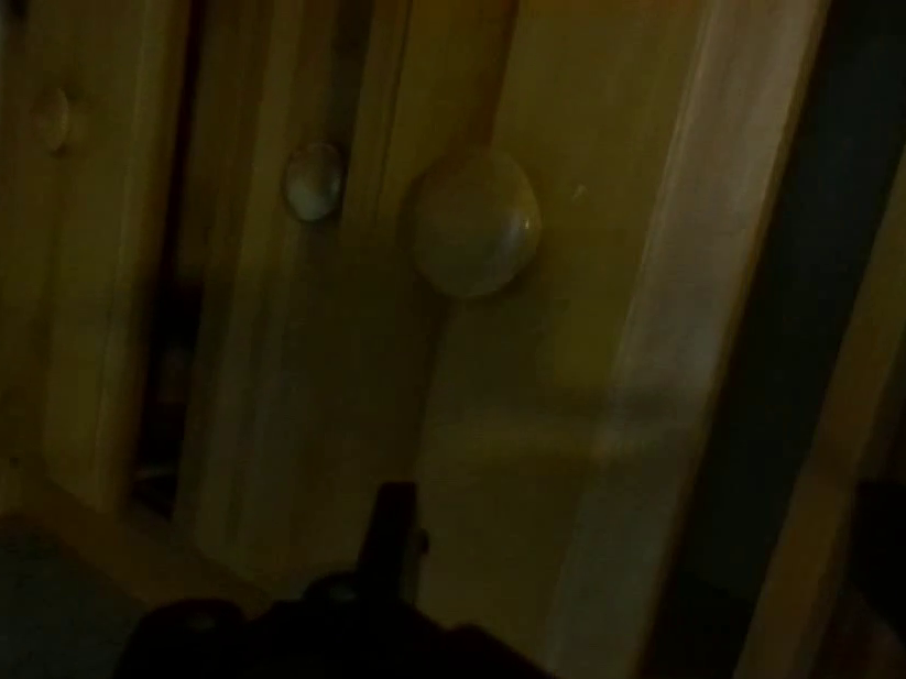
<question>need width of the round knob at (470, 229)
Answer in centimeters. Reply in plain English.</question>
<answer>roughly 4.4 cm</answer>
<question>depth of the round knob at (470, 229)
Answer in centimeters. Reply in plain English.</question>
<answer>Looks like 24.4 cm.</answer>
